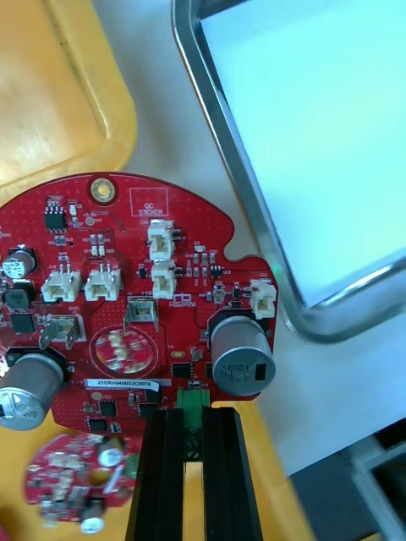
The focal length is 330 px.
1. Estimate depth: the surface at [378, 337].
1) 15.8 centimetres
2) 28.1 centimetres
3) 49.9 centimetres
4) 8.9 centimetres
2) 28.1 centimetres
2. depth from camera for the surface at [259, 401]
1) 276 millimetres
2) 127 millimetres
1) 276 millimetres
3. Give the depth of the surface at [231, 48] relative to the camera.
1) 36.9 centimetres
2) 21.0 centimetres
2) 21.0 centimetres
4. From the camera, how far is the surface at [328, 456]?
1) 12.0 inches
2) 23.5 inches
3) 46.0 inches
1) 12.0 inches
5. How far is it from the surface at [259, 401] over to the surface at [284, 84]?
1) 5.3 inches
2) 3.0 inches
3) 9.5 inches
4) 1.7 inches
3) 9.5 inches
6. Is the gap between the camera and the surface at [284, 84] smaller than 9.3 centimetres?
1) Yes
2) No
2) No
